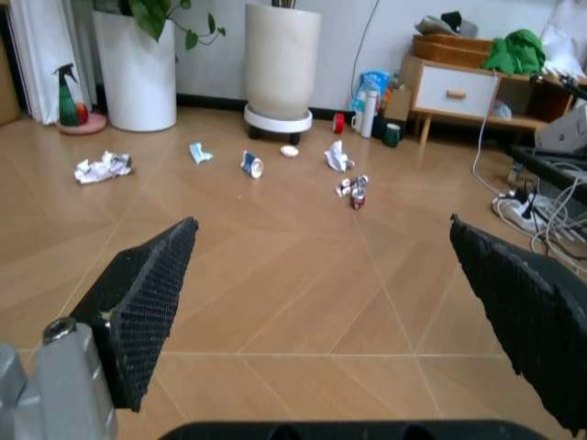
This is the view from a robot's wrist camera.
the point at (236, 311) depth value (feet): 2.4
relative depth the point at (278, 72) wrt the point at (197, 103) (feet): -1.8
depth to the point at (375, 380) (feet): 2.0
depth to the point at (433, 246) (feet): 3.4
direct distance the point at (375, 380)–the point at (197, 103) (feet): 6.1
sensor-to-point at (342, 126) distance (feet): 6.2
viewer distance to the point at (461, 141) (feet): 6.9
